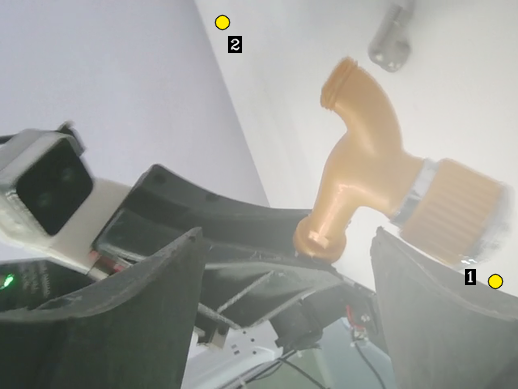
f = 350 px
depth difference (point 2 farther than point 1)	36 cm
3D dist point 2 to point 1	60 cm
